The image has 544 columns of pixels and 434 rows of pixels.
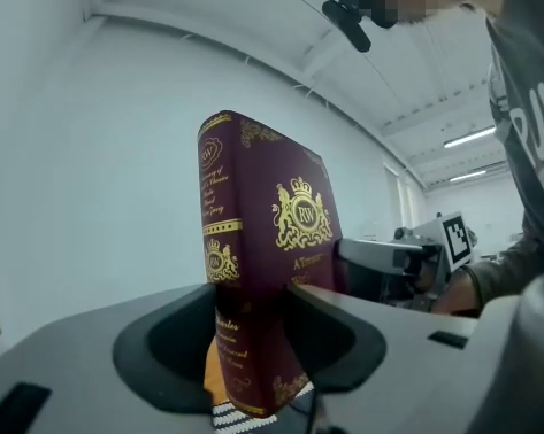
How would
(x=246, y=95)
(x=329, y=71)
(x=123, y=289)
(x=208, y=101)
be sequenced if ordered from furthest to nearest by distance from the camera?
(x=329, y=71)
(x=246, y=95)
(x=208, y=101)
(x=123, y=289)

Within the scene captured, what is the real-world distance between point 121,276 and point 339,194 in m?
1.865

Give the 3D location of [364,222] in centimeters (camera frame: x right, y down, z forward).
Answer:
(111.3, 7.4, 202.1)

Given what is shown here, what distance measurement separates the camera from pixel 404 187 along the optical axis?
3.571 meters

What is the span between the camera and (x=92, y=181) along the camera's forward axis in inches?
22.25

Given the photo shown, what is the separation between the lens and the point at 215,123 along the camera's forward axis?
4.26 inches

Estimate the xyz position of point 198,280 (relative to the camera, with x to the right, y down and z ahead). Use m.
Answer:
(-0.377, 0.343, 0.839)

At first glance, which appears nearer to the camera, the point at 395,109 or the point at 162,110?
the point at 162,110

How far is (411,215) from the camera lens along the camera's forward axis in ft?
11.936

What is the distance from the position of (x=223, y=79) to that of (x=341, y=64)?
1.280 meters

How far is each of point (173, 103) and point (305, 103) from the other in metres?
1.364

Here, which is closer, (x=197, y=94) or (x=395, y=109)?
(x=197, y=94)

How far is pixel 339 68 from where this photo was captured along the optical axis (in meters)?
1.449

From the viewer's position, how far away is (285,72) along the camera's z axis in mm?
1348

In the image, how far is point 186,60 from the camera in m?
0.898

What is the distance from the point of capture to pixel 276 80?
4.692 feet

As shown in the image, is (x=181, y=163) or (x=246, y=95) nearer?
(x=181, y=163)

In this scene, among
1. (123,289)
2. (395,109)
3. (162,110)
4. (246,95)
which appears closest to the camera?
(123,289)

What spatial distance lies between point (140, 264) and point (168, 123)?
804 mm

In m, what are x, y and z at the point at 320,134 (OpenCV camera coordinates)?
(0.526, -0.856, 1.704)

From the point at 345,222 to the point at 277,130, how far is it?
1123 mm

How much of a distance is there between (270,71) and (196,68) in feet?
2.643

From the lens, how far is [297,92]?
1594 mm
